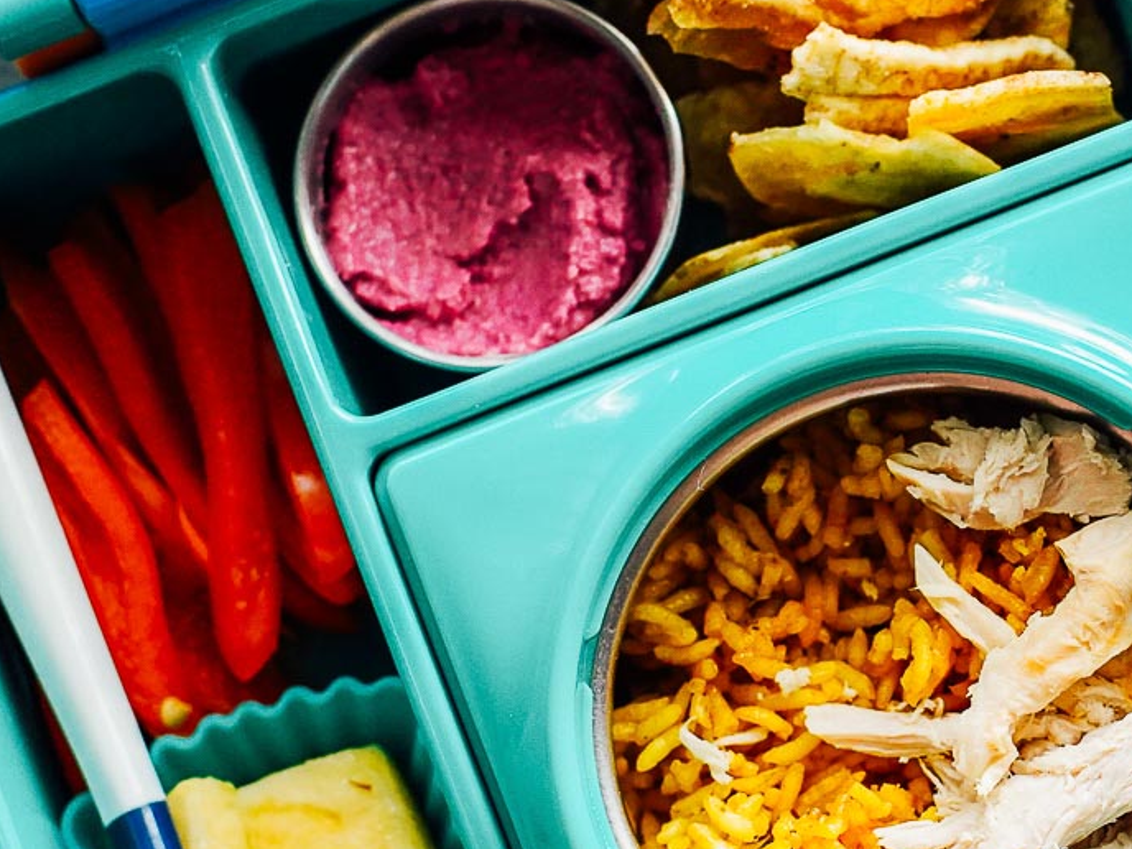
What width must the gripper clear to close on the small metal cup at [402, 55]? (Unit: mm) 55 millimetres
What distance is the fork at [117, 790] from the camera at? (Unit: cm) 42.4 centimetres
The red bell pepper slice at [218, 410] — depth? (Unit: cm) 44.6 centimetres
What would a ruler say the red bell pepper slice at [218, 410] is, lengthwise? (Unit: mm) 71 millimetres
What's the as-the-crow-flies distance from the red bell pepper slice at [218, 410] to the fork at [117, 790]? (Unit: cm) 6.0 centimetres
